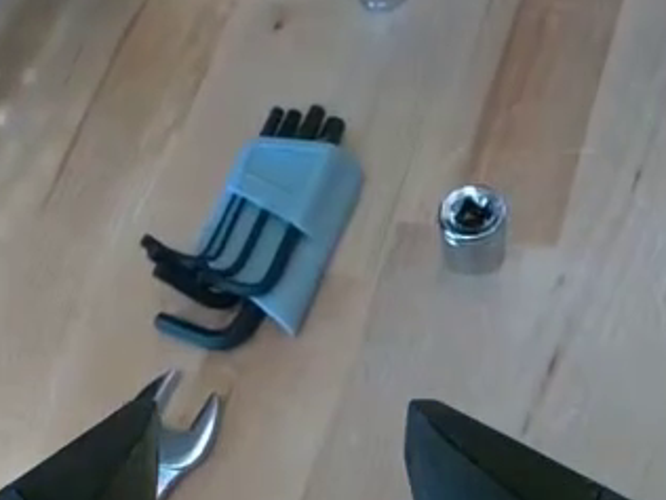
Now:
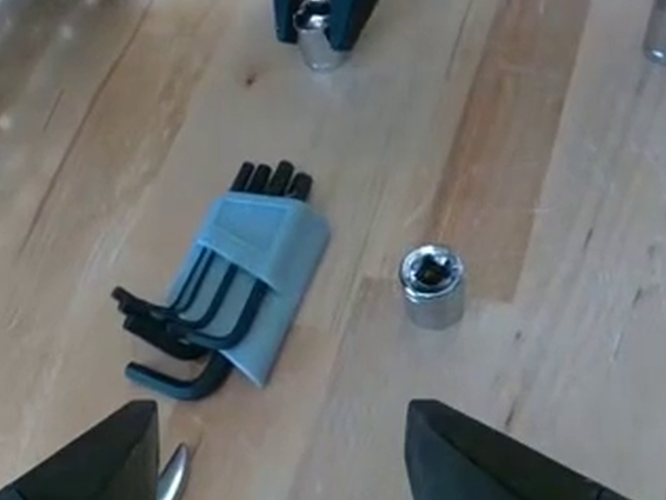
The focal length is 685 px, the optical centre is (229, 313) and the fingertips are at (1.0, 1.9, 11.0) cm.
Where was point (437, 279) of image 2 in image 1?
[478, 221]
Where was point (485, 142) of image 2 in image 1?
[527, 81]
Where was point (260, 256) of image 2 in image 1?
[292, 201]
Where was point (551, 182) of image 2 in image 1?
[597, 121]
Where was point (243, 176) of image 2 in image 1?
[273, 121]
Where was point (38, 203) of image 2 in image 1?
[62, 157]
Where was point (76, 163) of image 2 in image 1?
[100, 115]
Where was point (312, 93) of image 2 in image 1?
[345, 36]
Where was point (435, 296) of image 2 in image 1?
[475, 238]
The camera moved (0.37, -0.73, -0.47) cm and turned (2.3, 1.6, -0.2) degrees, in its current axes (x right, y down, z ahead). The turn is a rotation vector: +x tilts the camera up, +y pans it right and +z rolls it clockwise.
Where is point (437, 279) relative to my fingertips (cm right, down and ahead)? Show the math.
Match in image 1: (478, 221)
Lens distortion: small
Without the rotation = (478, 221) rotated by (-2.3, -1.6, 0.2) degrees = (456, 250)
Parallax in y = 250 - 279 = -29 px
Pixels from centre = 250 - 313 = -63 px
Depth = (focal length × move down - pixels from centre × move ahead) / parallax = (685 × (-0.73) - (-63) × (-0.47)) / (-29) = (-500.05 - 29.61) / (-29) = -529.66 / (-29) = 18.3 cm
Right of the camera = (x - centre x) × depth / focal length = (437 - 229) × 18.3 / 685 = 5.6 cm
Down from the camera = (y - centre y) × depth / focal length = (279 - 313) × 18.3 / 685 = -0.9 cm
Offset = (right, down, depth) - fingertips = (5.6, -0.9, 18.3) - (1.0, 1.9, 11.0) = (4.6, -2.8, 7.3) cm
Between the fingers? no
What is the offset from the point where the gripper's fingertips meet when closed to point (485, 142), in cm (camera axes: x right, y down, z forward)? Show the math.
Match in image 1: (527, 81)
Lens distortion: small
Without the rotation = (527, 81) rotated by (-2.3, -1.6, 0.2) degrees = (502, 115)
Parallax in y = 115 - 142 = -27 px
Pixels from centre = 115 - 313 = -198 px
Depth = (focal length × move down - pixels from centre × move ahead) / parallax = (685 × (-0.73) - (-198) × (-0.47)) / (-27) = (-500.05 - 93.06) / (-27) = -593.11 / (-27) = 22.0 cm
Right of the camera = (x - centre x) × depth / focal length = (485 - 229) × 22.0 / 685 = 8.2 cm
Down from the camera = (y - centre y) × depth / focal length = (142 - 313) × 22.0 / 685 = -5.5 cm
Offset = (right, down, depth) - fingertips = (8.2, -5.5, 22.0) - (1.0, 1.9, 11.0) = (7.2, -7.4, 11.0) cm
Between the fingers? no
